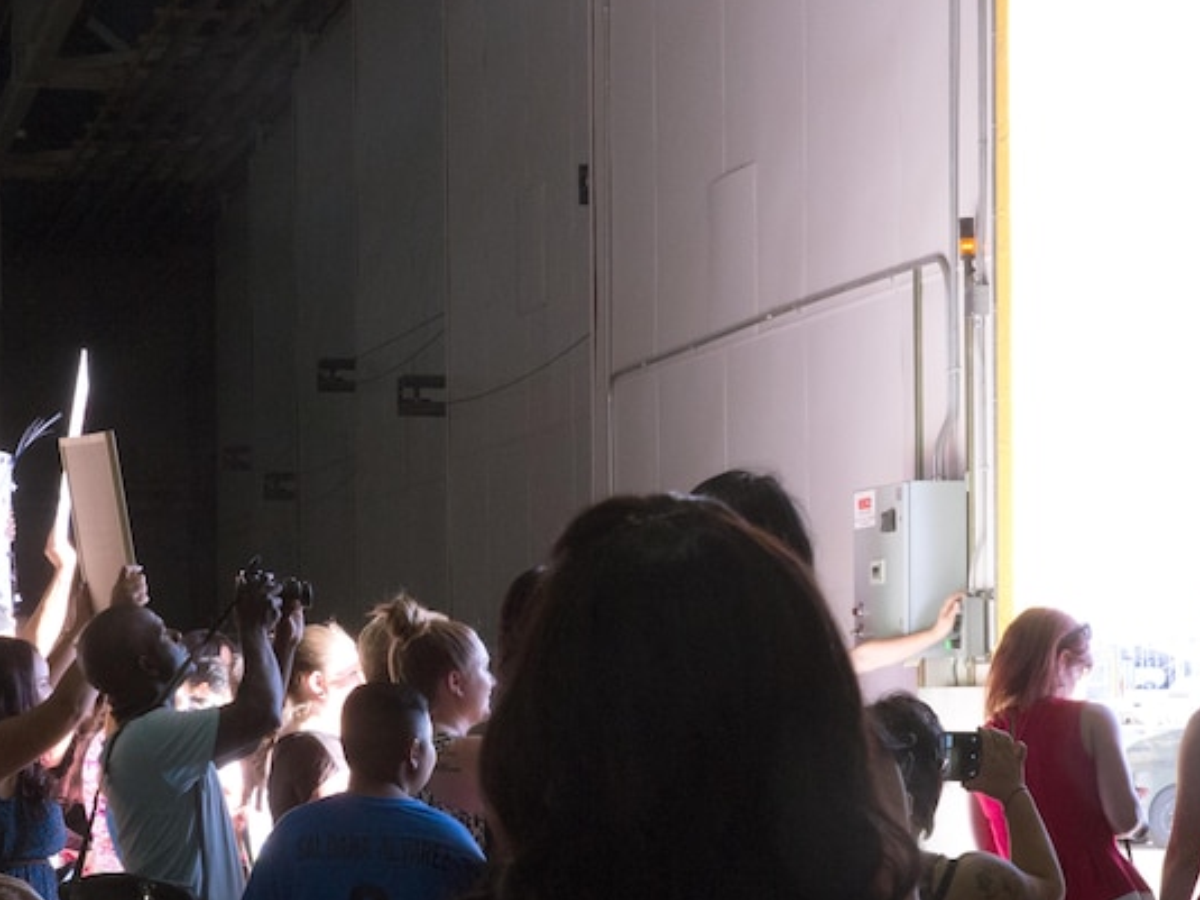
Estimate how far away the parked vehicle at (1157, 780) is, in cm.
766.0
